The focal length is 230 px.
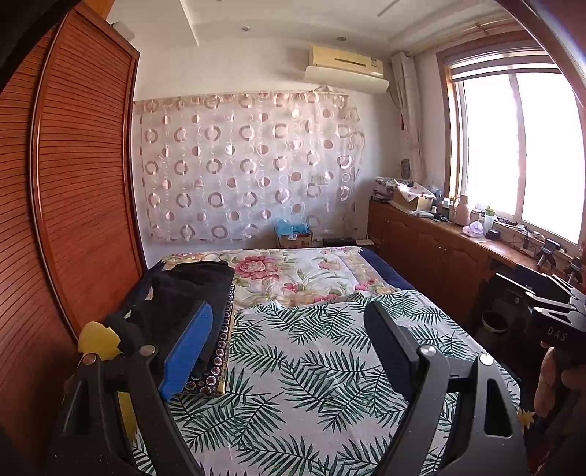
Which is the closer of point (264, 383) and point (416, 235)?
point (264, 383)

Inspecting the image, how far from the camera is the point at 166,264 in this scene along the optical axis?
126.3 centimetres

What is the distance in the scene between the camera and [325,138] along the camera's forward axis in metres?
2.030

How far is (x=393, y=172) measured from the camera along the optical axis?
7.328 ft

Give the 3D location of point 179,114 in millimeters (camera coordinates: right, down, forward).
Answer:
(-1023, -1250, 1705)

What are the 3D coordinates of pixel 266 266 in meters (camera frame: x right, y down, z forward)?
(-0.128, 0.124, 1.379)

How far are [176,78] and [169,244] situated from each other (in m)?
1.722

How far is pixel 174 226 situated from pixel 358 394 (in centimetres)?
220.7

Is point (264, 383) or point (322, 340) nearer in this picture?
point (264, 383)

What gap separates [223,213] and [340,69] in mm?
1839

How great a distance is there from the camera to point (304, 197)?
2.203 meters

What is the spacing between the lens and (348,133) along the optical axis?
2038 millimetres

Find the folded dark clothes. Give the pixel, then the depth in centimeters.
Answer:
(190, 293), 34.3 centimeters

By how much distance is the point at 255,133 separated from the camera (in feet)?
6.289

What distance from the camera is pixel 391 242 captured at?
200.2 cm

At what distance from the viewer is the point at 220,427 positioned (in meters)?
0.223

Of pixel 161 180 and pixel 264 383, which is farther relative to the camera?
pixel 161 180

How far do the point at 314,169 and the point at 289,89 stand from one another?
0.865m
